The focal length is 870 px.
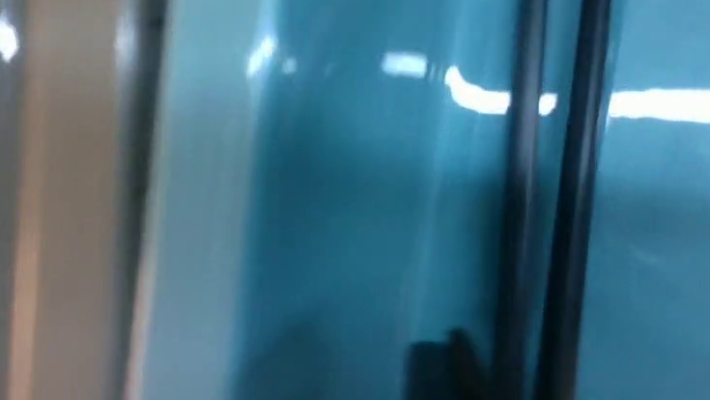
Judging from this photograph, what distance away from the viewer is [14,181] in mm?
198

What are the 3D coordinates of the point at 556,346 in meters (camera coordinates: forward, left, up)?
(0.167, -0.037, -0.027)

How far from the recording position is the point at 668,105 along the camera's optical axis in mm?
171

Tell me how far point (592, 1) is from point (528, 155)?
3.1 cm

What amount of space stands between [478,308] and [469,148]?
0.101 feet

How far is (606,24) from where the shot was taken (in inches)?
6.58

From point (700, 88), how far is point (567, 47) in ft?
0.086

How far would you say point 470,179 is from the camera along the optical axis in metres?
0.170

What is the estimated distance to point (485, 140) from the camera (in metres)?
0.170

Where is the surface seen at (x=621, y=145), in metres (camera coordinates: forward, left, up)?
(0.172, -0.051, 0.011)

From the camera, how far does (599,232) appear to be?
6.84 inches

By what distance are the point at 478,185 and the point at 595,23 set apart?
37 mm

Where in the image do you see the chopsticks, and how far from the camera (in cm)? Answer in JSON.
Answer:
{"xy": [575, 202], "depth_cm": 16.8}

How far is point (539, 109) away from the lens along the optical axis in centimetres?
17.0

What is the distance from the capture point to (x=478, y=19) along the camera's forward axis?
0.170 metres
